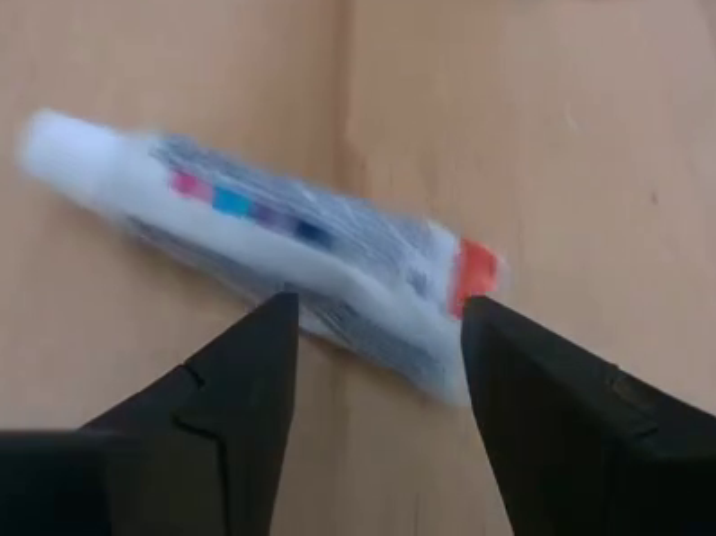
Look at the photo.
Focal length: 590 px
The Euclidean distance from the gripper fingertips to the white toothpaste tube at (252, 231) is 3.1 cm.
